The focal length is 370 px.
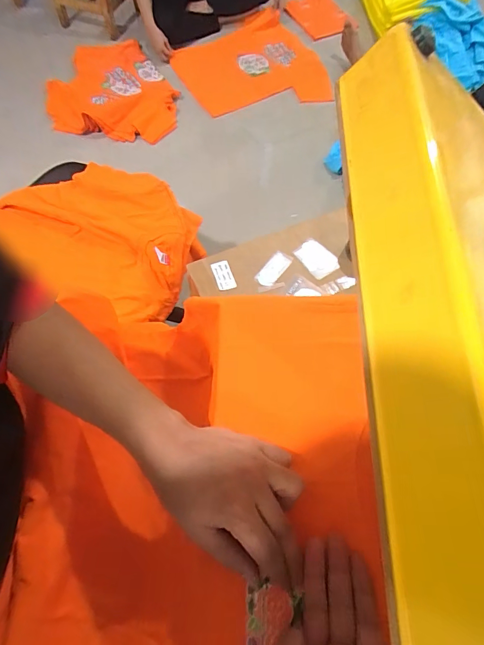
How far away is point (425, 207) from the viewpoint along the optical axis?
20.5 centimetres

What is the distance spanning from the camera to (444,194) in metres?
0.195

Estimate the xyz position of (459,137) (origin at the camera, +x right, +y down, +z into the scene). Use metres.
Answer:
(0.105, -0.090, 0.179)

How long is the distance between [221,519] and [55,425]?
25.3cm

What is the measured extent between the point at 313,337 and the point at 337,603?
0.233 m

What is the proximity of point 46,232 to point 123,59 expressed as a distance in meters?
1.193

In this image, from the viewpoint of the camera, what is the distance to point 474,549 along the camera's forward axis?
9.8cm

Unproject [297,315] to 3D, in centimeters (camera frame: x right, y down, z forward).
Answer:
(6.1, -0.8, 40.7)

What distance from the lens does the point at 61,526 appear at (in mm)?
396

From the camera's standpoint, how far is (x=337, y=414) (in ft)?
1.220

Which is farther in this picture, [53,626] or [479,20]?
[479,20]

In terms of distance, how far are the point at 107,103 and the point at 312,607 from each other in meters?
1.661

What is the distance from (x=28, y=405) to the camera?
1.366ft

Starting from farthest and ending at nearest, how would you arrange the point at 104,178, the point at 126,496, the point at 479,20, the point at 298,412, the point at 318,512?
the point at 479,20 > the point at 104,178 > the point at 126,496 > the point at 298,412 > the point at 318,512

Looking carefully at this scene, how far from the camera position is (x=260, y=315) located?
404 mm

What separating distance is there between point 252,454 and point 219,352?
119mm

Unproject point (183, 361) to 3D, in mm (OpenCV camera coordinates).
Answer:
(-80, 53, 501)

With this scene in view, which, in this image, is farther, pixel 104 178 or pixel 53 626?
pixel 104 178

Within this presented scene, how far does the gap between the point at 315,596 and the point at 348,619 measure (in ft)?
0.089

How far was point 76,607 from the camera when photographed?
0.391 metres

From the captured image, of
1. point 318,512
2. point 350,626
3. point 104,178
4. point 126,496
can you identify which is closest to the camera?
point 350,626

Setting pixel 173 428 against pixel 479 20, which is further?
pixel 479 20

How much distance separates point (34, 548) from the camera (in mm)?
383
